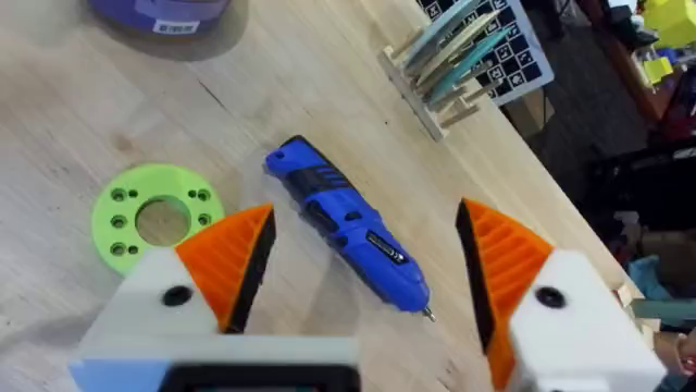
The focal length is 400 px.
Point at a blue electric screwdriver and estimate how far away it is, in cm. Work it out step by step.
Pixel: (348, 222)
Edge pixels: (336, 251), (378, 211)
Size in the image = sqrt((378 - 336)**2 + (251 - 211)**2) = 58 px
Real size ~ 5.3 cm
Depth = focal length * real size / size in the image = 400 * 5.3 / 58 = 36.6 cm
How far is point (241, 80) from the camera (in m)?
0.37
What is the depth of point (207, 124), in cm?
34.6
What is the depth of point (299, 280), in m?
0.36
